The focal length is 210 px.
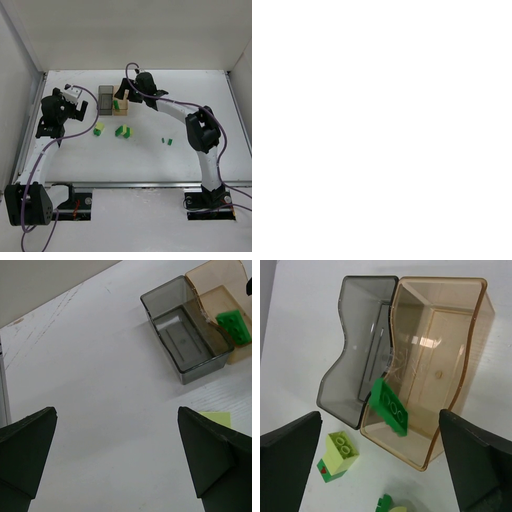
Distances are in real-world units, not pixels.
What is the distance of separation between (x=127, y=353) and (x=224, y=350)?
0.555 ft

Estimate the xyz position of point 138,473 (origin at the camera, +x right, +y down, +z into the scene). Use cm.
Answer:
(1.9, 13.7, 31.7)

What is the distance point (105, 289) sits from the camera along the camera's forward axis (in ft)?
1.529

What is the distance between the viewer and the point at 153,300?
1.182ft

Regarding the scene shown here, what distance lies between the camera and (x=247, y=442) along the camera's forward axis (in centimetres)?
8.1

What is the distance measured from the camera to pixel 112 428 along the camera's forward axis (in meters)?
0.353

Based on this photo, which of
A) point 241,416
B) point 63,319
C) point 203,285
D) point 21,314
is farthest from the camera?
point 21,314

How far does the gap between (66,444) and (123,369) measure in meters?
0.171

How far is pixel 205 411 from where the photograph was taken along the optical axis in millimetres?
321

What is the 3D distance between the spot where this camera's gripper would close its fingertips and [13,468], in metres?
0.074

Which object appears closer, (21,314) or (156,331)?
(156,331)

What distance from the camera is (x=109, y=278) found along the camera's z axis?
1.551ft

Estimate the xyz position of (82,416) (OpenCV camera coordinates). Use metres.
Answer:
(-0.081, 0.056, 0.377)

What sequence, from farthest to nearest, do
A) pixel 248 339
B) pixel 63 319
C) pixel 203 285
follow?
pixel 63 319, pixel 203 285, pixel 248 339

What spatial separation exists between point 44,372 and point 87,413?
0.466 ft

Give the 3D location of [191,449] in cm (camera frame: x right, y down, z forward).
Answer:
(3.9, 3.8, 12.2)

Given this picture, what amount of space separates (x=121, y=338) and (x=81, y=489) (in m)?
0.284

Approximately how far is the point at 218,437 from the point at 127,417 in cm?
27.0

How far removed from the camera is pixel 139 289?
0.439m

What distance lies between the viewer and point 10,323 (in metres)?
0.518

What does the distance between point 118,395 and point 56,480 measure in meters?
0.182

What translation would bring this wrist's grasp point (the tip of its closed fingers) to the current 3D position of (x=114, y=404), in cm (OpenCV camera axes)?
(-1.3, 1.5, 21.8)

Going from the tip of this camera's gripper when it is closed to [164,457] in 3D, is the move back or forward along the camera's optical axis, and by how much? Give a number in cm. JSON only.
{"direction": "forward", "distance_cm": 16.7}

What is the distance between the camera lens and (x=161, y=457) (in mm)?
317

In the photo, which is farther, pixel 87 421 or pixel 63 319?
pixel 63 319

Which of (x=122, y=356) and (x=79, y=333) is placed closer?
(x=122, y=356)

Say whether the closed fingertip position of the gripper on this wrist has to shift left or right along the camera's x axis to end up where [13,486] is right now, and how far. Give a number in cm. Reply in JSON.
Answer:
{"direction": "left", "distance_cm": 4.5}
